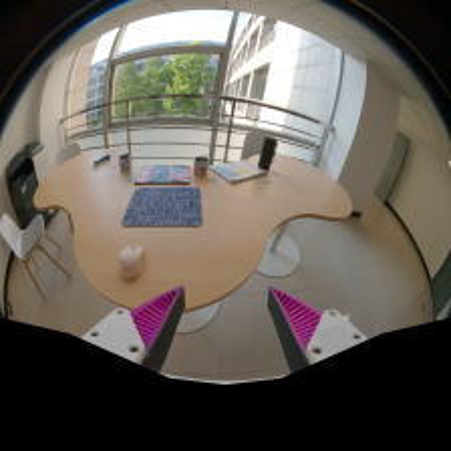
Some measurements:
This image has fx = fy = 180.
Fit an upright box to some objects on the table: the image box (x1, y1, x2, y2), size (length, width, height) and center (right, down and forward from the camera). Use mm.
white computer mouse: [119, 246, 145, 278], [96, 70, 42], [-265, 100, 440] mm

